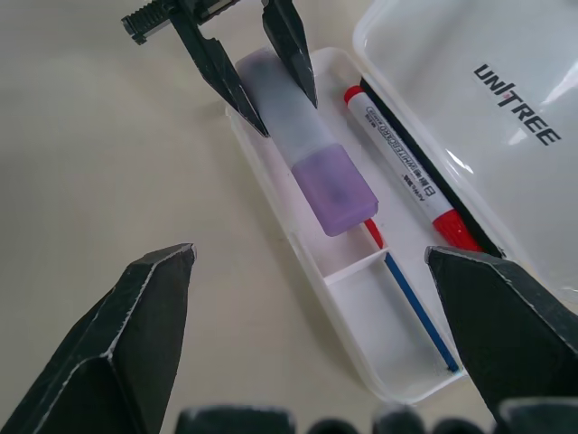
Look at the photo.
(1) Say the depth of pixel (440,187).
A: 292 mm
B: 192 mm
C: 127 mm
Solution: B: 192 mm
(2) Say the depth of the purple marker at (307,154).
A: 166 mm
B: 246 mm
Solution: A: 166 mm
(3) Say the depth of pixel (435,108).
A: 201 mm
B: 395 mm
C: 1521 mm
D: 775 mm
Solution: A: 201 mm
(4) Say the depth of the case at (396,298).
A: 92 mm
B: 345 mm
C: 47 mm
D: 178 mm
Solution: D: 178 mm
(5) Say the depth of the thin blue pen at (419,311).
A: 171 mm
B: 80 mm
Solution: A: 171 mm
(6) Say the depth of the red marker at (406,176).
A: 200 mm
B: 94 mm
Solution: A: 200 mm
